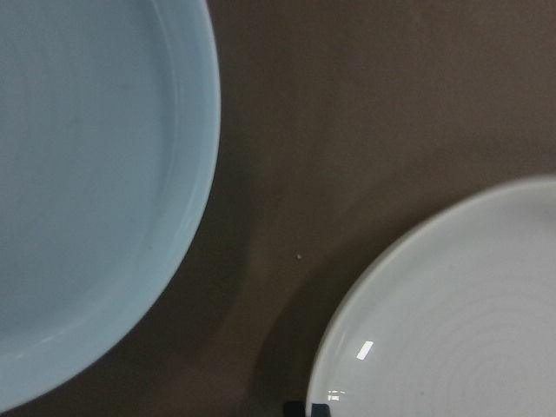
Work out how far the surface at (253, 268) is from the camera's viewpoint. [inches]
6.0

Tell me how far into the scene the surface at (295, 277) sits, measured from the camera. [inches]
6.2

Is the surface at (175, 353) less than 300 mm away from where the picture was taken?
Yep.

